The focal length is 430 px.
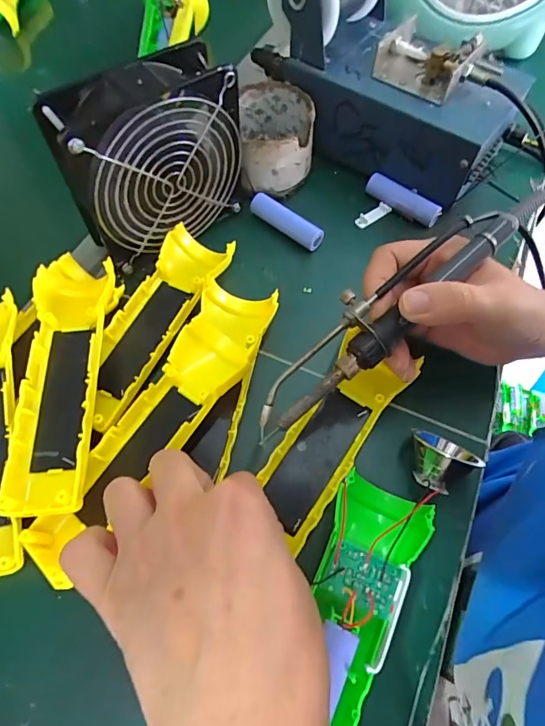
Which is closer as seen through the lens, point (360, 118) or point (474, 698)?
point (474, 698)

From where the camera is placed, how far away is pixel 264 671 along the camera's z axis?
13.4cm

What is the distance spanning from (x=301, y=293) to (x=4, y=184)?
0.627m

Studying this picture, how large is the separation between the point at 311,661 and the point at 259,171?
0.329 m

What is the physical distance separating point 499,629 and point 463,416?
0.453 feet

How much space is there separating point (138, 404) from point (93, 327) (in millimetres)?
65

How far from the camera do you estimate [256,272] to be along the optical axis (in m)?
0.338

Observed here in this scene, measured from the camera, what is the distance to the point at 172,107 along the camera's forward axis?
25.0 centimetres

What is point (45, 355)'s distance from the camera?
10.67 inches

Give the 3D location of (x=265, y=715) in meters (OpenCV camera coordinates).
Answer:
(-0.002, 0.103, 0.126)

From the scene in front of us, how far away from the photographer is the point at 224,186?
1.078 ft

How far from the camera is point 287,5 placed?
0.325 meters

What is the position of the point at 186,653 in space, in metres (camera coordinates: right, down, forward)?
(-0.028, 0.096, 0.141)

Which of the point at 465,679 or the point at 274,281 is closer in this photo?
the point at 465,679

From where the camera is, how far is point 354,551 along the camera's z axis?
0.729ft

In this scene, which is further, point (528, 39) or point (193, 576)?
point (528, 39)

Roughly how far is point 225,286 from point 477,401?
0.199m

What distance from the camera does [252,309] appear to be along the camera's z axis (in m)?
0.314

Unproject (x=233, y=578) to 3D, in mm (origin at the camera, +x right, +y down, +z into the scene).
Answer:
(-14, 77, 153)

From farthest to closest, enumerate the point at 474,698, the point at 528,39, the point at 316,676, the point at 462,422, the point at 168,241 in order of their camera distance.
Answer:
the point at 528,39, the point at 168,241, the point at 462,422, the point at 474,698, the point at 316,676

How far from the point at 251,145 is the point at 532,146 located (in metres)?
0.258

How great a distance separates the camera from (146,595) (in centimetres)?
16.0

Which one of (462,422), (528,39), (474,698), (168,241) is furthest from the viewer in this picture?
(528,39)
